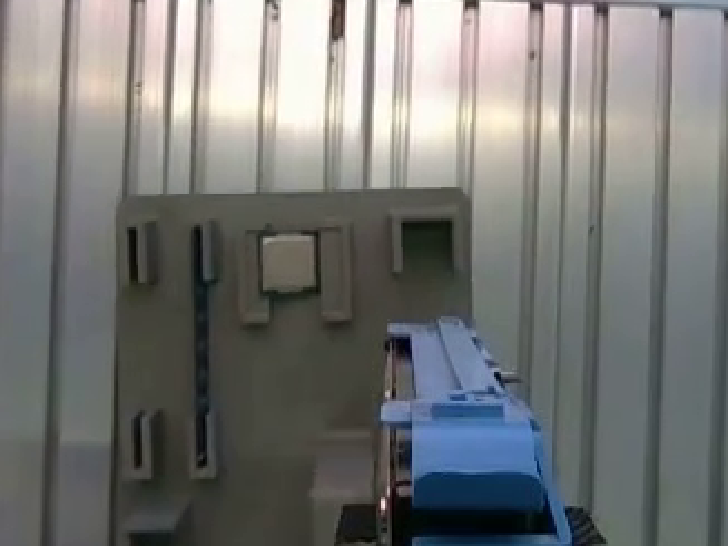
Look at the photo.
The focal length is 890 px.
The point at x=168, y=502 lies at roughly 523 mm from the camera.
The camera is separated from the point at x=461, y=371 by 171 mm.
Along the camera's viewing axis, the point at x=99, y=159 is 529 mm out.
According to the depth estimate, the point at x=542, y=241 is 528 mm from the camera.
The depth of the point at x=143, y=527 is 496 mm.
